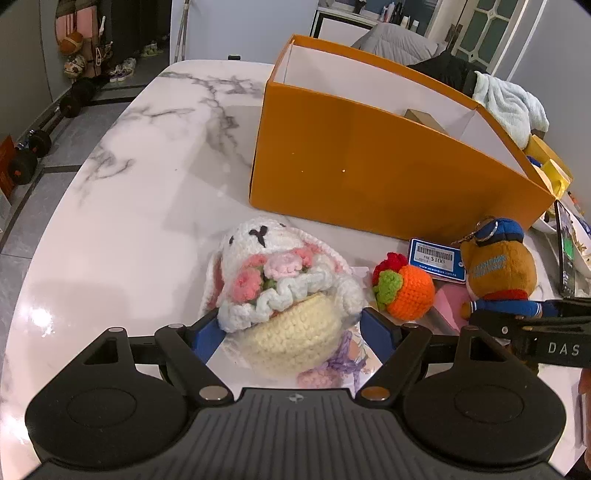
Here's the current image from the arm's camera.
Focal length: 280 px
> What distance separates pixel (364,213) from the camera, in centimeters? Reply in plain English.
In this image, the depth of pixel (364,213) is roughly 20.7 centimeters.
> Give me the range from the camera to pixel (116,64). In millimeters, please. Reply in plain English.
Pixel (116,64) sits 1294 millimeters from the camera.
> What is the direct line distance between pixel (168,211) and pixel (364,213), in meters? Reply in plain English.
The straight-line distance between pixel (168,211) and pixel (364,213) is 0.157 meters.
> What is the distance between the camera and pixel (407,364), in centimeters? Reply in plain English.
Pixel (407,364) appears at a camera distance of 6.8 centimeters.
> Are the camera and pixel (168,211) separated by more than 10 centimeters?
Yes.
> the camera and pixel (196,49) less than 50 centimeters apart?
No.
